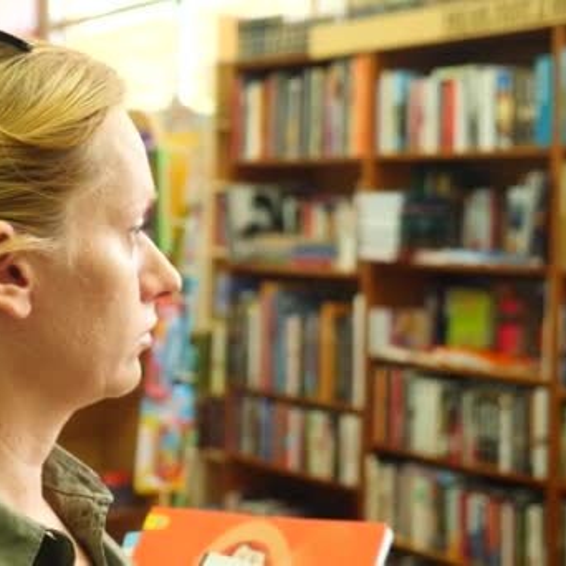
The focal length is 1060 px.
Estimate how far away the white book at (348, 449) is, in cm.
412.5
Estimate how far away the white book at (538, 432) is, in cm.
341.0
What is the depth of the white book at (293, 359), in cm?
439.5
